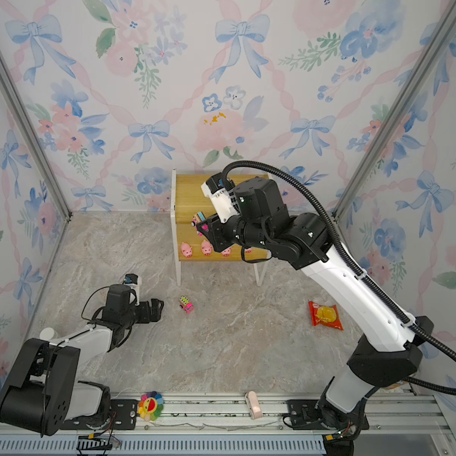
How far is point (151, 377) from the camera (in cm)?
81.7
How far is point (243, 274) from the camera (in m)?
1.036
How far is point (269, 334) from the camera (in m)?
0.898
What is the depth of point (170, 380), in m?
0.816
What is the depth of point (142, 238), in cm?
114.2
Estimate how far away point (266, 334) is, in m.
0.898
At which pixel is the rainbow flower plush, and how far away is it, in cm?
(151, 404), 76.6 cm
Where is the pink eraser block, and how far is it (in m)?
(257, 411), 0.744 m
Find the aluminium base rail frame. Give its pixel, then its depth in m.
(141, 425), 0.743 m
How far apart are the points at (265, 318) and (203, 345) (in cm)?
22.4
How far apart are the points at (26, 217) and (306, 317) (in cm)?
99.8
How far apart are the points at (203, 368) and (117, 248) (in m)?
0.542
